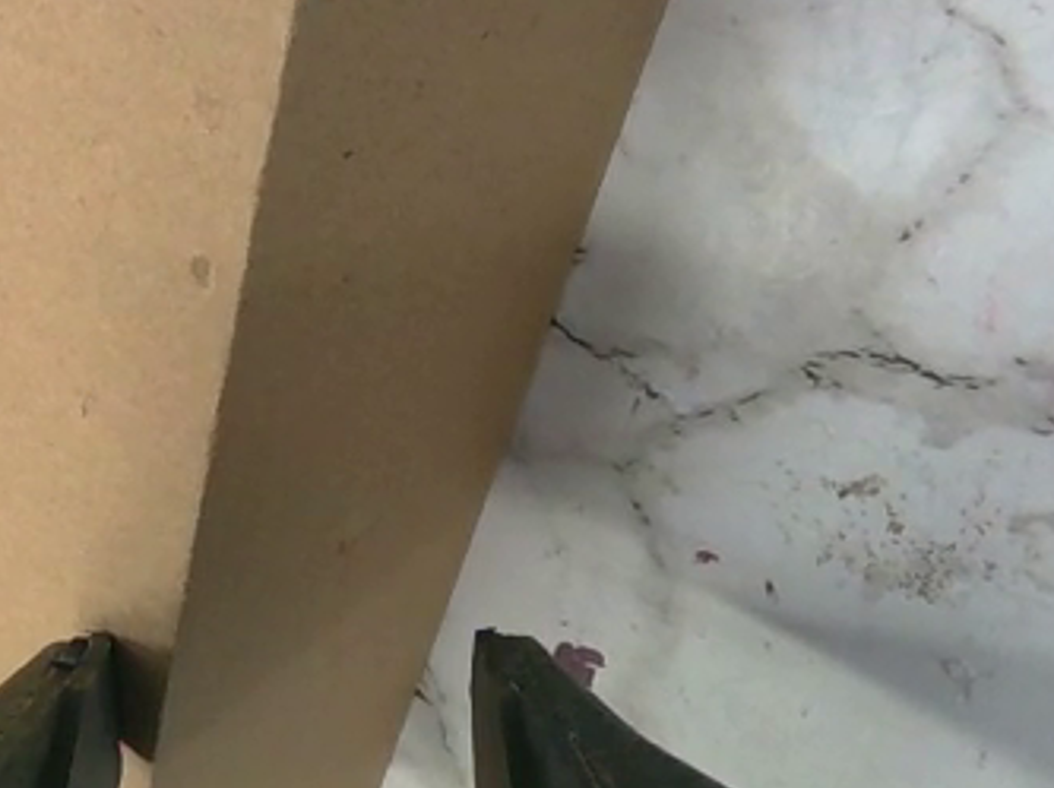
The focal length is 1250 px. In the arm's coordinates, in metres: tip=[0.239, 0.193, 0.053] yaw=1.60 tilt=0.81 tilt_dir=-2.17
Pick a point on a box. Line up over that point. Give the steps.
Box: pixel (61, 150)
Going straight down, the gripper lands at: (516, 533)
Gap right in the picture: about -0.013 m
Gap up in the picture: about 0.060 m
Picture right, in the arm's axes = (cos(yaw), sin(yaw)) = (cos(1.60), sin(1.60)) = (-0.029, 1.000)
Picture up, in the arm's axes = (-sin(yaw), cos(yaw)) = (-1.000, -0.029)
Move = gap right * picture right + gap up * picture up = -0.013 * (-0.029, 1.000) + 0.060 * (-1.000, -0.029) = (-0.060, -0.015) m
Target = tip + move = (0.239, 0.193) + (-0.060, -0.015) = (0.179, 0.178) m
Distance to move = sqrt((-0.060)^2 + (-0.015)^2) = 0.062 m
Lined up already (within 0.02 m)? 0.062 >= 0.02, so no
